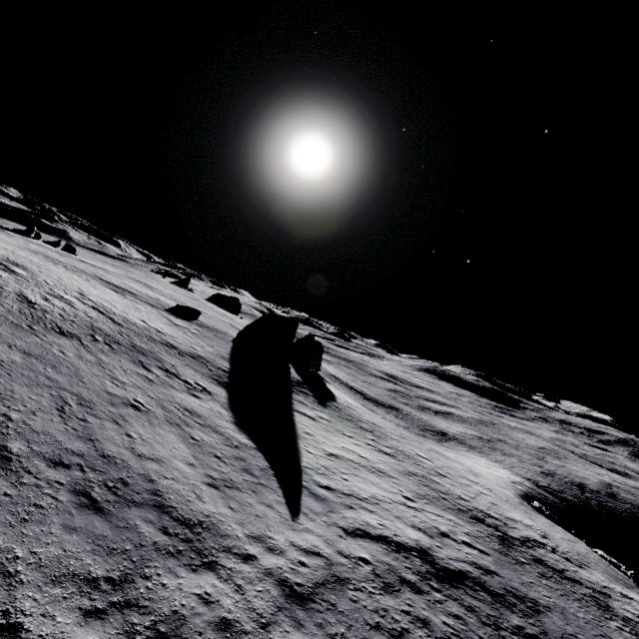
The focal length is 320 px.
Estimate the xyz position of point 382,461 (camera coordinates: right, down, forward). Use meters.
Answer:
(4.35, 9.77, 21.94)

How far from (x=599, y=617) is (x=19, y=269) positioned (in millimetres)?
38211

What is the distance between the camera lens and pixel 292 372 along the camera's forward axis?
126 ft

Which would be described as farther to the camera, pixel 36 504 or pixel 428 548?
pixel 428 548

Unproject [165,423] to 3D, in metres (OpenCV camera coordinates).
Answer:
(-6.61, 4.47, 13.69)

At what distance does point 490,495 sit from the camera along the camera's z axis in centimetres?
2580

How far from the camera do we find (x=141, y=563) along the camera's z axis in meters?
7.58

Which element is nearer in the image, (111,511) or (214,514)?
(111,511)

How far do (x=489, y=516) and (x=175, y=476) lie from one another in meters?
20.2

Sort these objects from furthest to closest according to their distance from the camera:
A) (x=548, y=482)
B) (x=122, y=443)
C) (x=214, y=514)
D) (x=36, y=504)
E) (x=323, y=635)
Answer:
1. (x=548, y=482)
2. (x=122, y=443)
3. (x=214, y=514)
4. (x=323, y=635)
5. (x=36, y=504)

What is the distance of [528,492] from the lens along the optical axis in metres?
54.1

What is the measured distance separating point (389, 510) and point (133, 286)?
145 feet

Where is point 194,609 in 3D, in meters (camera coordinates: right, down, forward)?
(-2.80, 6.48, 7.13)

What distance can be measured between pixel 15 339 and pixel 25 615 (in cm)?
1131

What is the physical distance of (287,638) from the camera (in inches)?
293

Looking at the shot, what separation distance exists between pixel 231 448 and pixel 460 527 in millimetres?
13132

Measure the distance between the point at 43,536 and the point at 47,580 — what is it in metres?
1.01

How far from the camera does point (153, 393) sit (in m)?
15.6

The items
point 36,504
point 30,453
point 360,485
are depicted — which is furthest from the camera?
point 360,485

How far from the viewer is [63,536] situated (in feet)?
23.5

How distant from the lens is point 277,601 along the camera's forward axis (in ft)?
27.2

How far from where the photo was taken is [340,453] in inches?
794
